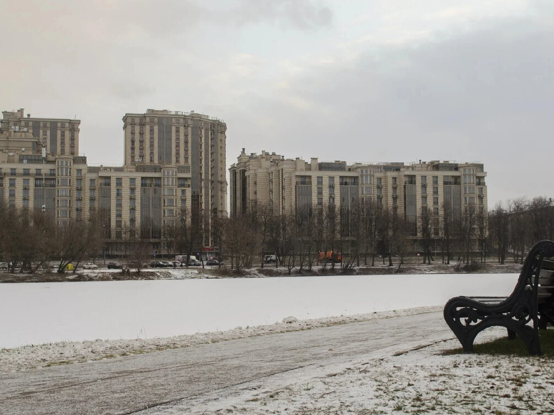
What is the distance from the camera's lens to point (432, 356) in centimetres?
849

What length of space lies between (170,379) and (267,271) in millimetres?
69180

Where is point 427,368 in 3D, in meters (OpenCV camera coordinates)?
(1.78, 1.92, 7.48)

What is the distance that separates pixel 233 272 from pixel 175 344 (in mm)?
59816

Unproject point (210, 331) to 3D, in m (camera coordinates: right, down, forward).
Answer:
(-1.78, 3.35, 16.97)

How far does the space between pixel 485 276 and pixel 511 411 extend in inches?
2380

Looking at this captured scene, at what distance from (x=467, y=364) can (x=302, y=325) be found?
10.2 m

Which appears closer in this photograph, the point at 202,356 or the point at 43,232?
the point at 202,356

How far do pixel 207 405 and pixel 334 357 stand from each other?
3.78 metres

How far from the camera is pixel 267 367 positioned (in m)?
8.85

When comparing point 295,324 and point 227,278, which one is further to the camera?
point 227,278

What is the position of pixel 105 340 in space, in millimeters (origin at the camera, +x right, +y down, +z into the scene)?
(-4063, 3158, 14963)

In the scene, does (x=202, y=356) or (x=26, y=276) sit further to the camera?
(x=26, y=276)

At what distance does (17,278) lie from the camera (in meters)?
61.5

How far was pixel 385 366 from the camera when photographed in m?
7.87

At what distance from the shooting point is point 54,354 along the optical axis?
11.9 meters

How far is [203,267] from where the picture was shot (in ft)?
262

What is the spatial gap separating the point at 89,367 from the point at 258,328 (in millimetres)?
7573

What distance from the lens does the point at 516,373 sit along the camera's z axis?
6960 millimetres

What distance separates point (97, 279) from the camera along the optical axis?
207 feet

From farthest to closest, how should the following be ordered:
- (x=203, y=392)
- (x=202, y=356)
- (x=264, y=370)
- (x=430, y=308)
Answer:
(x=430, y=308)
(x=202, y=356)
(x=264, y=370)
(x=203, y=392)

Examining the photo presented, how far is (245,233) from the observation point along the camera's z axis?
3072 inches

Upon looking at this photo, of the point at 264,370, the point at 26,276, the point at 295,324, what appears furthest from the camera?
the point at 26,276
